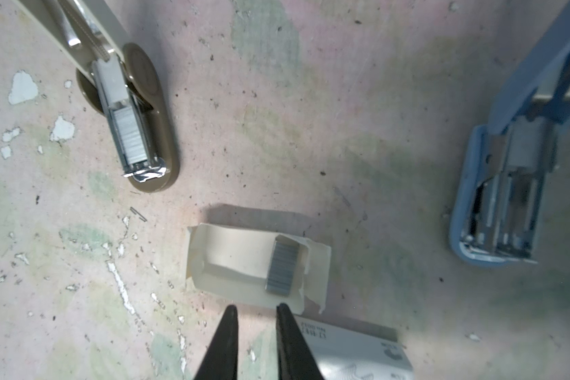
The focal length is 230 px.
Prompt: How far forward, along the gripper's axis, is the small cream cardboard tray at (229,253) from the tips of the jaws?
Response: 3.4 centimeters

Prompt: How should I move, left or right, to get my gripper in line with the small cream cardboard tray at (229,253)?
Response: left

